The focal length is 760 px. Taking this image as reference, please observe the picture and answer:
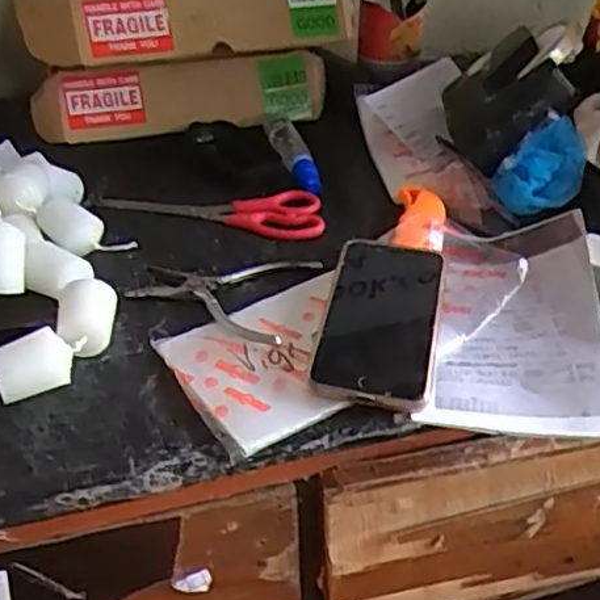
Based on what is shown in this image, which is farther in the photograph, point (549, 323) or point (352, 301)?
point (352, 301)

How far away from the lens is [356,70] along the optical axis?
0.866 meters

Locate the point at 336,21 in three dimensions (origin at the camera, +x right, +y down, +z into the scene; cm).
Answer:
(3.6, -27.5, 75.8)

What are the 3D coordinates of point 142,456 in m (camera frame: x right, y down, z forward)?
(-0.092, 0.091, 0.440)

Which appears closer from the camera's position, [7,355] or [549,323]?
[7,355]

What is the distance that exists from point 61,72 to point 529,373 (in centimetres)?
49.9

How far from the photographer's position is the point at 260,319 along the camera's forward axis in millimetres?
530

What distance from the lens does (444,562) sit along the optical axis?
1.669 ft

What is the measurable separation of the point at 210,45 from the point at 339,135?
6.26 inches

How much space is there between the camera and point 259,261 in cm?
59.3

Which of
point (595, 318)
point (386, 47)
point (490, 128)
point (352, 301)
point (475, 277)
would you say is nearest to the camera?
point (595, 318)

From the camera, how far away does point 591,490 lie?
0.509 meters

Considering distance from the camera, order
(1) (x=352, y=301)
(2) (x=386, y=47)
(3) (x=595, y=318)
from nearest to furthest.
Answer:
(3) (x=595, y=318) → (2) (x=386, y=47) → (1) (x=352, y=301)

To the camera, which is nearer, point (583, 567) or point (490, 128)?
point (583, 567)

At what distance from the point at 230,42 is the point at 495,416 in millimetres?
455

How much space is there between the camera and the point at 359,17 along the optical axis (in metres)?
0.859

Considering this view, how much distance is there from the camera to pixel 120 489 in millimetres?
429

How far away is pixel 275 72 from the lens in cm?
78.4

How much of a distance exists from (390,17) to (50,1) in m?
0.366

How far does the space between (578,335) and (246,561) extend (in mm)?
265

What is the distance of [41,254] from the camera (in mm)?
562

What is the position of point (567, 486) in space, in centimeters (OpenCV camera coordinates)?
(17.9, 12.5, 50.2)

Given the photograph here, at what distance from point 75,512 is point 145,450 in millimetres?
51
